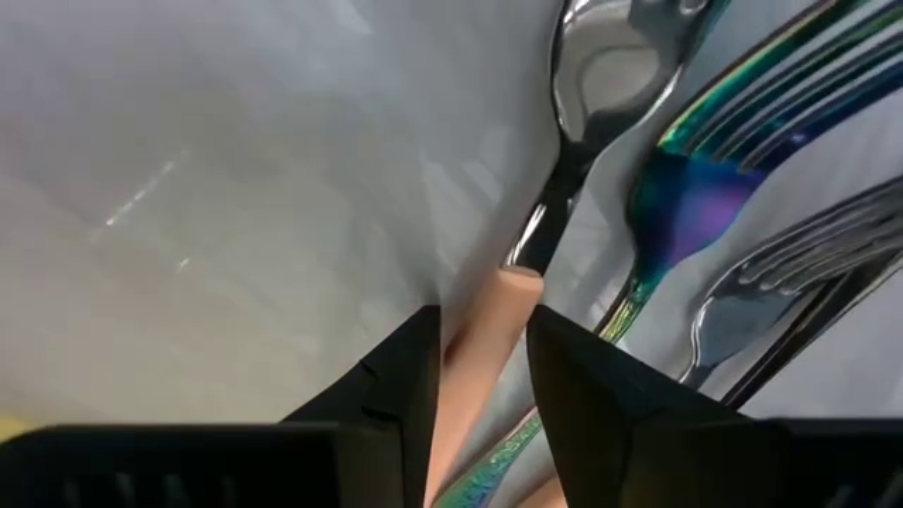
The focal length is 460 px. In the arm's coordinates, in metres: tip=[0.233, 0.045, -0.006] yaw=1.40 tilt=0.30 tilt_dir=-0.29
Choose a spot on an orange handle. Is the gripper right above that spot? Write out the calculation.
Orange handle: at (480, 354)
Where the gripper would land: (494, 332)
Gap right in the image ≈ -0.003 m
Gap up in the image ≈ -0.007 m
Image right, in the arm's axes = (cos(yaw), sin(yaw)) = (cos(1.40), sin(1.40)) = (0.170, 0.985)
Image up, in the arm's axes = (-sin(yaw), cos(yaw)) = (-0.985, 0.170)
Move = gap right * image right + gap up * image up = -0.003 * (0.170, 0.985) + (-0.007) * (-0.985, 0.170) = (0.006, -0.004) m
New position = tip + move = (0.233, 0.045) + (0.006, -0.004) = (0.239, 0.041) m
Distance to move = sqrt(0.006^2 + (-0.004)^2) = 0.007 m
Lined up (within 0.02 m)? 0.007 < 0.02, so yes
